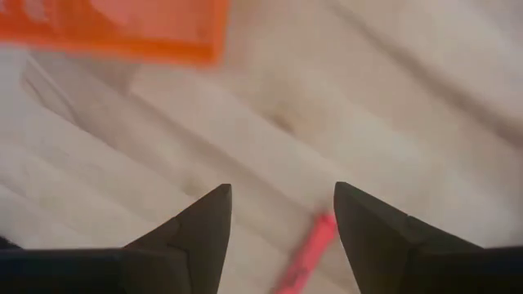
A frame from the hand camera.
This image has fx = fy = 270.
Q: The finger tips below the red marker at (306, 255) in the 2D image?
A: no
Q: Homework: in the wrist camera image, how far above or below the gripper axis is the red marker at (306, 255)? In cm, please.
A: down: 10.8 cm
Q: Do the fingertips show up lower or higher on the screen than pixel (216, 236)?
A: higher
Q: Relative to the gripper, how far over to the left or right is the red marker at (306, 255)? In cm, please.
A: right: 2.8 cm
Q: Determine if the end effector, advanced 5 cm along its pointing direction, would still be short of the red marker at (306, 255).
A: yes
